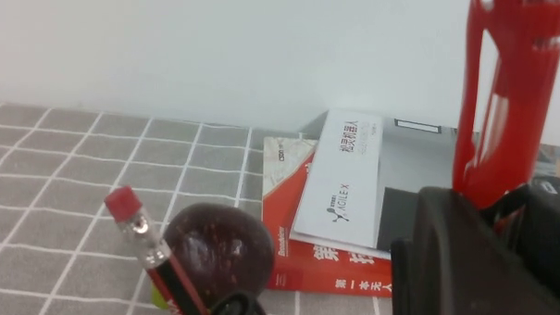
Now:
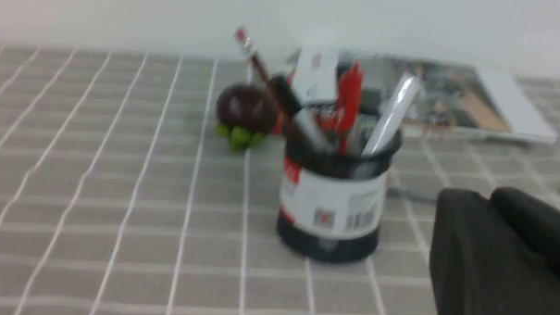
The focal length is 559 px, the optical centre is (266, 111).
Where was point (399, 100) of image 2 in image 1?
out of view
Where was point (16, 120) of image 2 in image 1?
out of view
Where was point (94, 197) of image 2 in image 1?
out of view
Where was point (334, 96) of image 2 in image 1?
[375, 214]
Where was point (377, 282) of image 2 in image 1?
out of view
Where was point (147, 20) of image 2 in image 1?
[101, 68]
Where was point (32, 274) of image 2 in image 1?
out of view
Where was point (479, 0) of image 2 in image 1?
out of view
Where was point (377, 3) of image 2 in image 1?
[443, 48]
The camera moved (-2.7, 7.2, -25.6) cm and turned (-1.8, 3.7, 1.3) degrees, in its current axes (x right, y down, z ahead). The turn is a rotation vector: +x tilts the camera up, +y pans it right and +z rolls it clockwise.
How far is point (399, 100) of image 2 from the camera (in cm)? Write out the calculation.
In image 1: out of view, so can't triangulate
Depth by eye ≈ 41.4 cm
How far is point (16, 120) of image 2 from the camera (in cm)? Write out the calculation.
In image 1: out of view, so can't triangulate
Depth by eye ≈ 59.4 cm
